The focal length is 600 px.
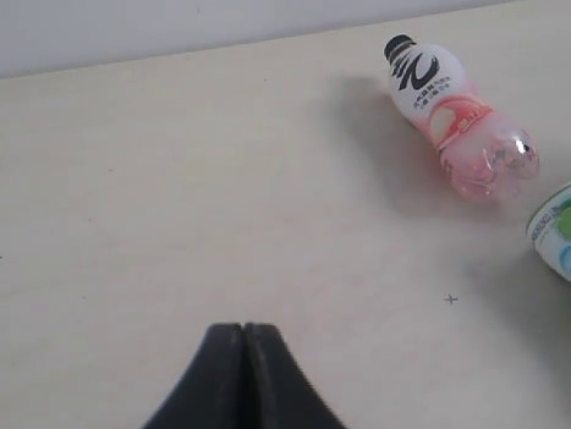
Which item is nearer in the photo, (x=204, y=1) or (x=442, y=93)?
(x=442, y=93)

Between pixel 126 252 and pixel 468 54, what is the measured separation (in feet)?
1.466

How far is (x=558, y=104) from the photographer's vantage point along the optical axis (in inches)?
24.45

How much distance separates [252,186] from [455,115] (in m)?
0.175

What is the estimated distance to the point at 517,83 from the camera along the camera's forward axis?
64.5 cm

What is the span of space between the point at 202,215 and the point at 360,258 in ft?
0.424

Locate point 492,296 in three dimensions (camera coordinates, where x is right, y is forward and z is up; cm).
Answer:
(14.7, 44.5, -5.8)

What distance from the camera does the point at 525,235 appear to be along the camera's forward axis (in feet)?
1.610

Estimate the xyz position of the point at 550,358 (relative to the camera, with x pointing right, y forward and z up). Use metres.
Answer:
(0.172, 0.412, -0.094)

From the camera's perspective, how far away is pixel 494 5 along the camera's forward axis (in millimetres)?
770

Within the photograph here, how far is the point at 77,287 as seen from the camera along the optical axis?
1.393 feet

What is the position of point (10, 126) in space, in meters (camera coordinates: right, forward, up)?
(-0.257, 0.548, 0.082)

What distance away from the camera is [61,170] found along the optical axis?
20.10 inches

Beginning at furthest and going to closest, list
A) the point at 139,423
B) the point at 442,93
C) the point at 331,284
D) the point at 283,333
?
the point at 442,93
the point at 331,284
the point at 283,333
the point at 139,423

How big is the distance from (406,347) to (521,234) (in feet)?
0.495

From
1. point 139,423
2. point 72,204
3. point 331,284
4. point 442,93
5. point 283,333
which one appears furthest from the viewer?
point 442,93

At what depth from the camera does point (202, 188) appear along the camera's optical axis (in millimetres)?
505

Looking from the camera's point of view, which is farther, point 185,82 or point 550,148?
point 185,82

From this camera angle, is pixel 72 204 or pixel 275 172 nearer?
pixel 72 204

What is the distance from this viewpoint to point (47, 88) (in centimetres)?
59.6

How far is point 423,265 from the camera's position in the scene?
46.0cm

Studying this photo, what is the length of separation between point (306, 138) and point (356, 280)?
6.62 inches

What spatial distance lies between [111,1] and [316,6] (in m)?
0.229
